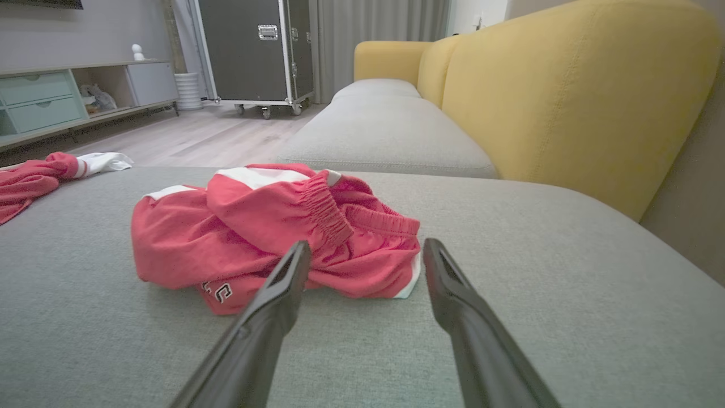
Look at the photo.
the depth at pixel column 103, row 46 (meters)? Use a full sentence. The estimated depth of pixel column 103, row 46 from the camera is 2.20 m.
distance camera the black flight case @ column 255, row 46
In meters, please. Use a full sentence. From the lens, the black flight case @ column 255, row 46 is about 2.30 m away.
Looking at this photo, is pixel column 199, row 75 or pixel column 443, row 50 farther from where the picture was taken? Use a full sentence. Given pixel column 199, row 75 and pixel column 443, row 50, the farther one from the lens is pixel column 199, row 75.
which is deeper pixel column 105, row 181 or pixel column 649, row 348
Use a full sentence. Given pixel column 105, row 181 and pixel column 649, row 348, the farther one from the lens is pixel column 105, row 181.
Compute the norm of the vector from the black flight case @ column 255, row 46 to pixel column 199, row 75. In meters, please. Use a full sentence. A string stretched from the black flight case @ column 255, row 46 to pixel column 199, row 75 would measure 1.46 m.
whether pixel column 118, row 136 is farther from the viewer than pixel column 208, row 192
Return a boolean. true
Compute the norm of the vector from pixel column 118, row 136 to pixel column 649, row 348. In meters, please. Use a full sentence. The straight-line distance between pixel column 118, row 136 and pixel column 649, row 348 is 2.91 m.
